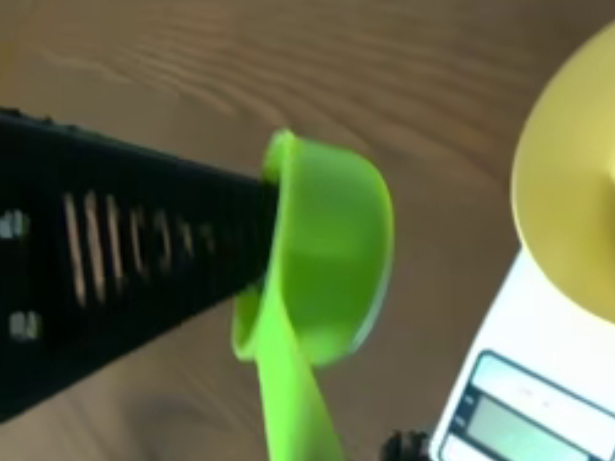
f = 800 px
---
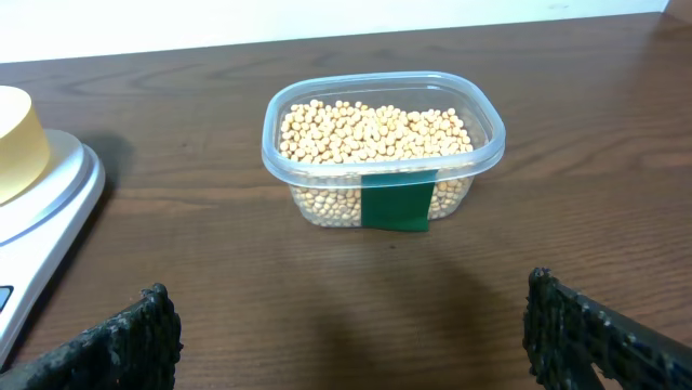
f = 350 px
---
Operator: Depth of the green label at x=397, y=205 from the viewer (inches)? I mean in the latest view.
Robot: 9.3
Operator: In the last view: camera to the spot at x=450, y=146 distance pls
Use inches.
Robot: 10.1
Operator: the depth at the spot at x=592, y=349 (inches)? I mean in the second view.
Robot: 2.8
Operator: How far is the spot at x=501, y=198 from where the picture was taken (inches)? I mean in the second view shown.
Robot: 11.0
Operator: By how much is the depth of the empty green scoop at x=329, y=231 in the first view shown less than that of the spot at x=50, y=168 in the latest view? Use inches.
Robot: 5.0
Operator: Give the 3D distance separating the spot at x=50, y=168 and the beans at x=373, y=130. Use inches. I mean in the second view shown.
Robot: 10.0
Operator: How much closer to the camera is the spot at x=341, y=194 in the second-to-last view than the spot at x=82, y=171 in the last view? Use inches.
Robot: 5.2
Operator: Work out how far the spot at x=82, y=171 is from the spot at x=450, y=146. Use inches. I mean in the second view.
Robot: 11.4
